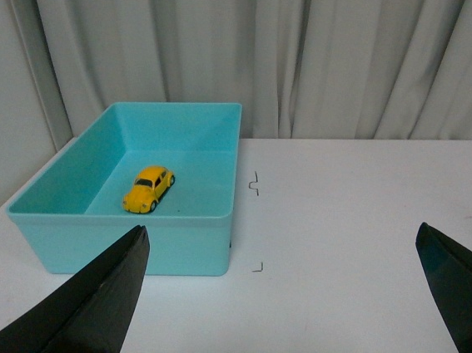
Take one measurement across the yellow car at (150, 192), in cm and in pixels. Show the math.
Real span ≈ 4.5 cm
Edges: (135, 181), (160, 199)
Span in pixels = sqrt((160 - 135)^2 + (199 - 181)^2) = 31 px
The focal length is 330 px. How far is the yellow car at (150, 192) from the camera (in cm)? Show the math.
Distance from the camera = focal length * real span / span in pixels = 330 * 4.5 / 31 = 47.9 cm
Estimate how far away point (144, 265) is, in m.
0.095
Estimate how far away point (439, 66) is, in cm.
57.6
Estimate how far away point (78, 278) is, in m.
0.075
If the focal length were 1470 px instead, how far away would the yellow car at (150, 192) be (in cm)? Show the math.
Distance from the camera = focal length * real span / span in pixels = 1470 * 4.5 / 31 = 213.4 cm
